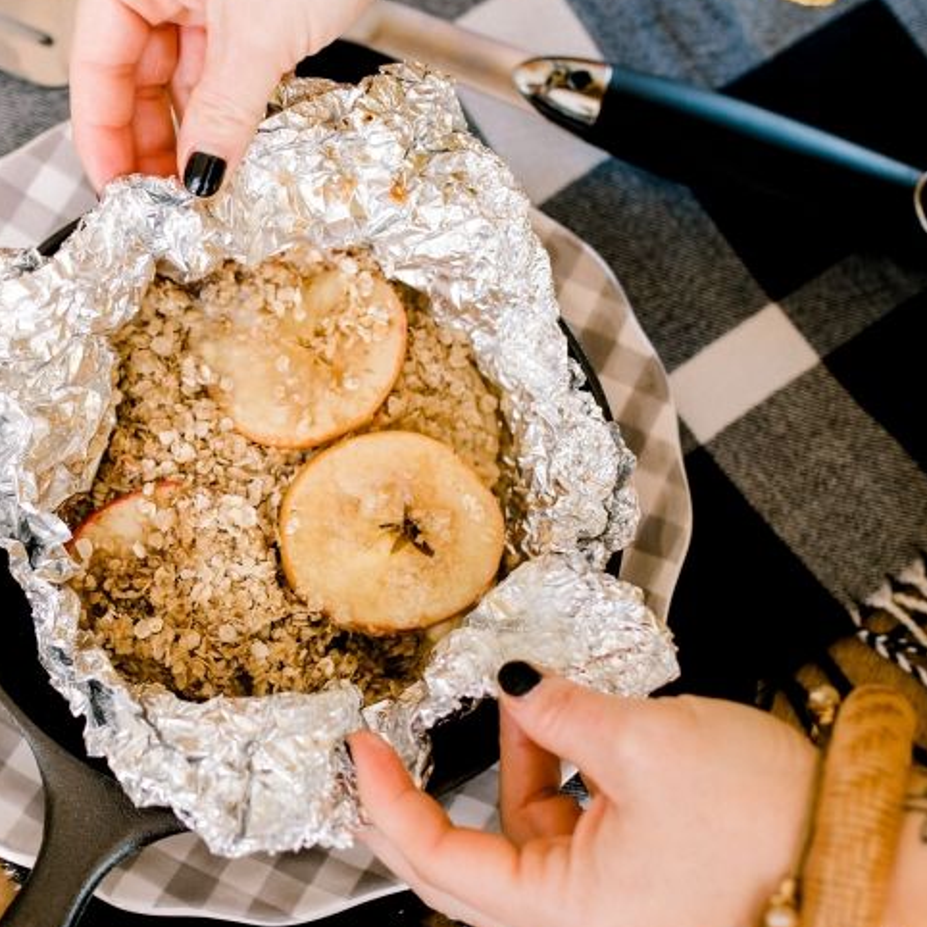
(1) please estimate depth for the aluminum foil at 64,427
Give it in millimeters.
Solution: 627
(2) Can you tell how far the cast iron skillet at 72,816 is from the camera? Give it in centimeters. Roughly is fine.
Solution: 57
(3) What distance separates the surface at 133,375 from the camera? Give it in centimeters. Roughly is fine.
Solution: 65
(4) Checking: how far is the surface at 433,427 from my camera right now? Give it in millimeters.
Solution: 650
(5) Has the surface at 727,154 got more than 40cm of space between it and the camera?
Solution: Yes.
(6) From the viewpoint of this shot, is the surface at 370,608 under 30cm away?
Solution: No.
